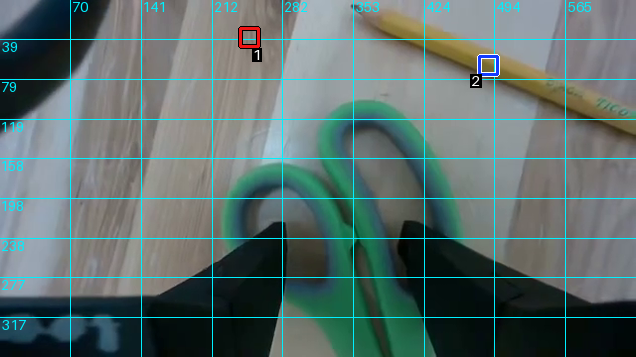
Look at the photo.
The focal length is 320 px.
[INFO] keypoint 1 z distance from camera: 11 cm
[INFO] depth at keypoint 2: 10 cm
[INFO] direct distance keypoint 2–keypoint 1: 8 cm
